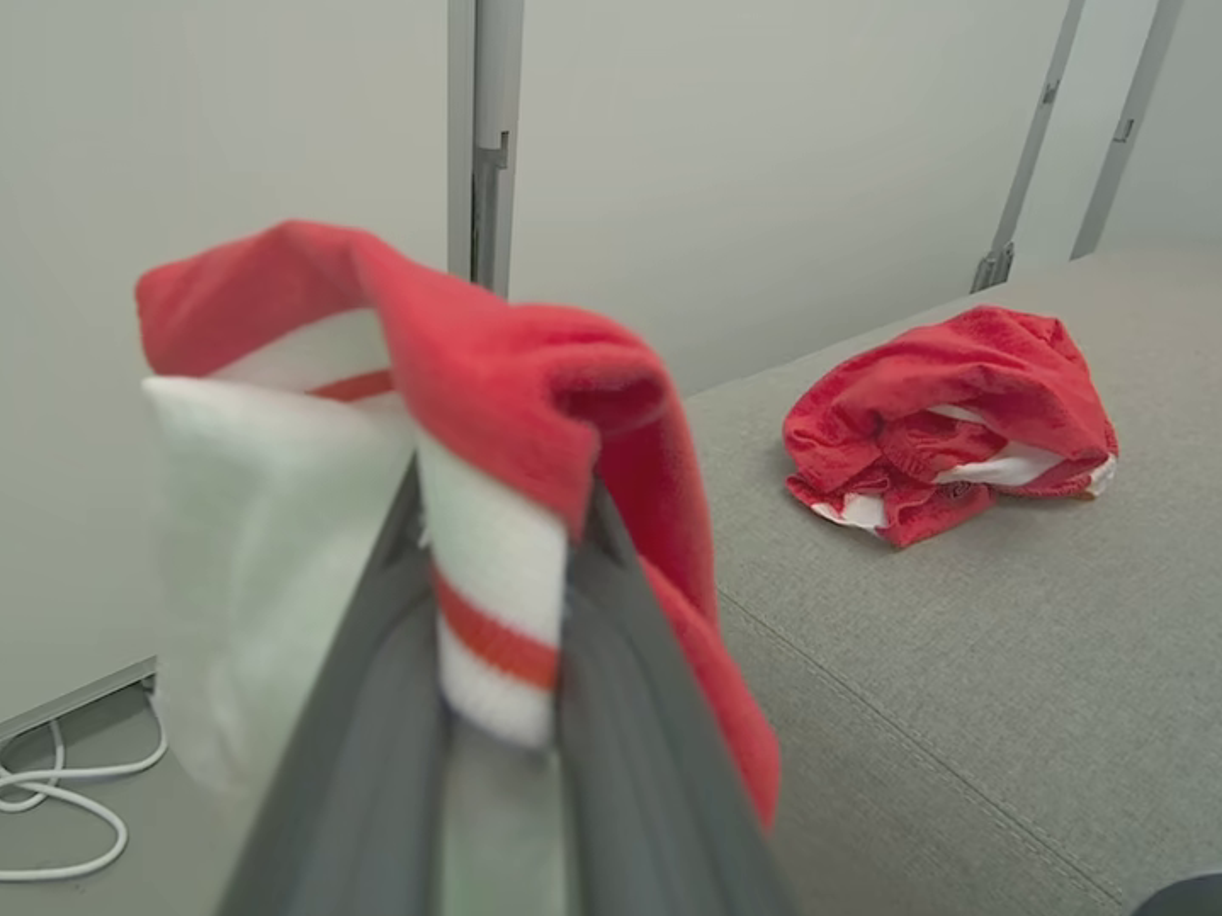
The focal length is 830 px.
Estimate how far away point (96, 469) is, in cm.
64.0
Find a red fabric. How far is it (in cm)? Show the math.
Position in the image: (995, 364)
Endpoints: (914, 330), (968, 516)
Span in pixels = sqrt((968 - 914)^2 + (516 - 330)^2) = 194 px
Actual span: about 11.3 cm
Distance = focal length * actual span / span in pixels = 830 * 11.3 / 194 = 48.3 cm
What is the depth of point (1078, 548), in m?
0.457
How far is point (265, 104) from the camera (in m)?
0.609
